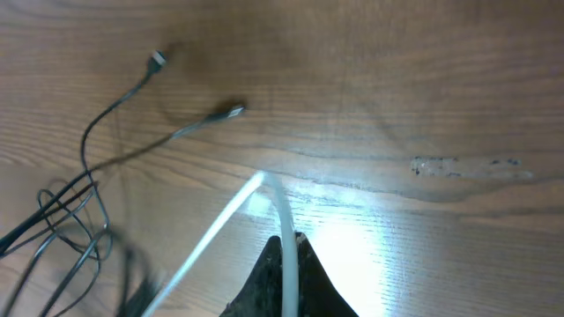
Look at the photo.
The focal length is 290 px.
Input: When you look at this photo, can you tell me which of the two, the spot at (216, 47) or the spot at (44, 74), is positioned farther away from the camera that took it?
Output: spot at (44, 74)
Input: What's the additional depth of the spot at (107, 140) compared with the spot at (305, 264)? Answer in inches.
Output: 12.1
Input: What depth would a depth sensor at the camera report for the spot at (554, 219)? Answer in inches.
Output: 8.3
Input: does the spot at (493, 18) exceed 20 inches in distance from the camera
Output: no
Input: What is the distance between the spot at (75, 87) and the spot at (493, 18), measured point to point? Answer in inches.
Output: 18.1
